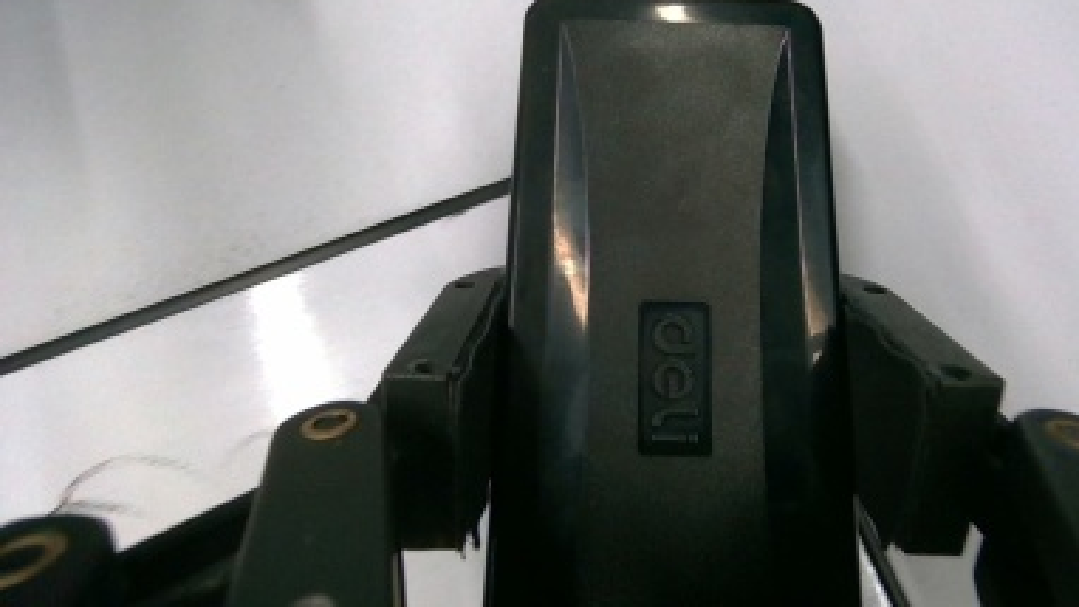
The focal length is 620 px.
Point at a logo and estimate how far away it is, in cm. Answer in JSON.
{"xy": [676, 328], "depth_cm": 7.9}
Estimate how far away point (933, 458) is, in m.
0.063
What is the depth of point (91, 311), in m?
0.119
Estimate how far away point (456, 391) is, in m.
0.063
